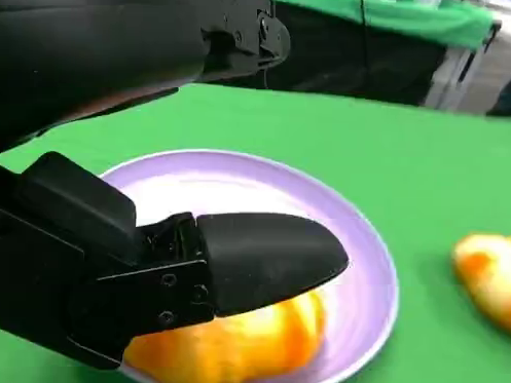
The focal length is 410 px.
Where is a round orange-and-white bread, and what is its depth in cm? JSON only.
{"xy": [238, 346], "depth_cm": 16.1}
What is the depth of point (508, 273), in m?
0.230
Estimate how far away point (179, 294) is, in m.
0.103
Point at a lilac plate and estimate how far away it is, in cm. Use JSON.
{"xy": [217, 187], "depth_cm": 30.3}
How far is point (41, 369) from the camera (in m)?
0.181
